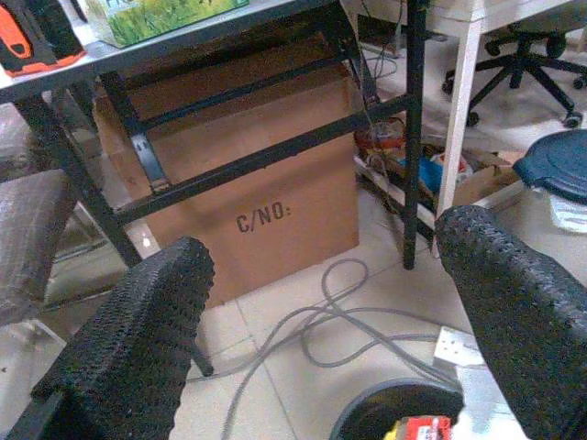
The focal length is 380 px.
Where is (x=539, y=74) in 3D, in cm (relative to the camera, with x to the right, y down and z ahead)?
(92.5, -54.4, 140.5)

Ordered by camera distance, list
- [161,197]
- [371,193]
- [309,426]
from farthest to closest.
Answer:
[371,193]
[309,426]
[161,197]

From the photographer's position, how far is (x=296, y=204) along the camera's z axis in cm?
87.0

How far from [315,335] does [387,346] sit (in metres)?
0.16

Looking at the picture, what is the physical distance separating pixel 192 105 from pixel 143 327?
575 millimetres

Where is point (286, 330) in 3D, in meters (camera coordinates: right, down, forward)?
(-0.021, 0.269, 0.897)

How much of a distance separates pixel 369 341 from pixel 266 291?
11.49 inches

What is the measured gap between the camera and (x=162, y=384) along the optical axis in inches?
2.72

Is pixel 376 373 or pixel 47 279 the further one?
pixel 376 373

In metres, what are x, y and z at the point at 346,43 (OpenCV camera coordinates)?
(0.092, -0.315, 0.671)

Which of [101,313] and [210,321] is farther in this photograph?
[210,321]

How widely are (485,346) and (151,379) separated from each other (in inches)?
2.67

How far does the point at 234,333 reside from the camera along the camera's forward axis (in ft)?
2.99

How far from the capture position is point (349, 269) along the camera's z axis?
3.264ft

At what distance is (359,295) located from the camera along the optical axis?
0.94 m

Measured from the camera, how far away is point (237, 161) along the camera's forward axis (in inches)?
24.25

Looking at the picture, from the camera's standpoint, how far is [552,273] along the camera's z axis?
66 millimetres

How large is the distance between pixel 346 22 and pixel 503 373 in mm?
689

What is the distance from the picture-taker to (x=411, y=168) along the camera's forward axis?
79.6cm

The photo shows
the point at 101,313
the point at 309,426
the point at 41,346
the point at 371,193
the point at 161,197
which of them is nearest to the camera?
the point at 101,313

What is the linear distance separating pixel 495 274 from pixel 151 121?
594 millimetres

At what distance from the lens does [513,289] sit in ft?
0.23

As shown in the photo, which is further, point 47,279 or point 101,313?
point 47,279
